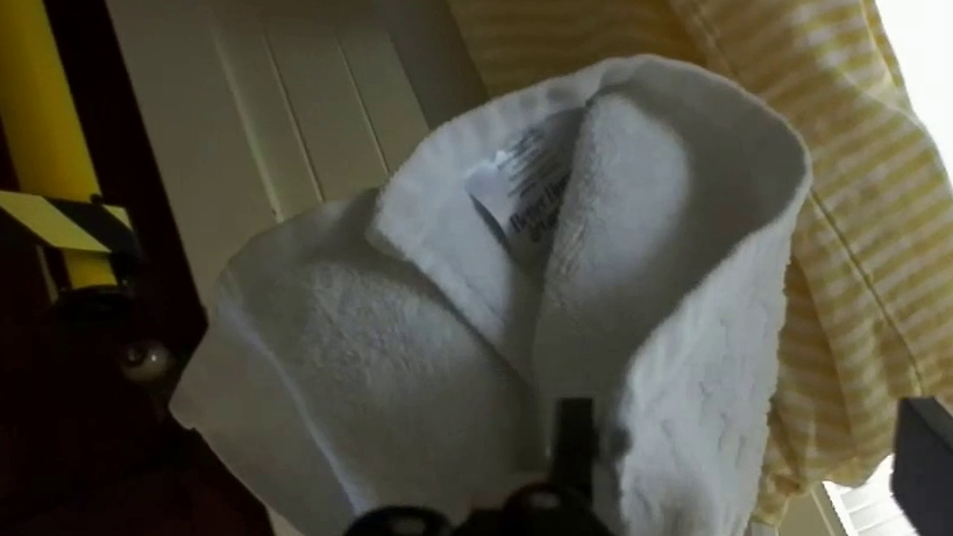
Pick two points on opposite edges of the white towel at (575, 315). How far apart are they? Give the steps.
True span ≈ 13.8 cm
Endpoints: (231, 259), (778, 349)
Span in pixels = √((778 - 231)² + (349 - 259)²) = 554 px
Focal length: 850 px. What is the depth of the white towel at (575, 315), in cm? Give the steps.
Distance from the camera = focal length · true span / span in pixels = 850 · 13.8 / 554 = 21.2 cm
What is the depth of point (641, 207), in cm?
23.3
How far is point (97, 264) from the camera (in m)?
0.708
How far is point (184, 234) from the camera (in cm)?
94.9
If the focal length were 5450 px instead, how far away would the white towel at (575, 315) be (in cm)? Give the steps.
Distance from the camera = focal length · true span / span in pixels = 5450 · 13.8 / 554 = 135.8 cm
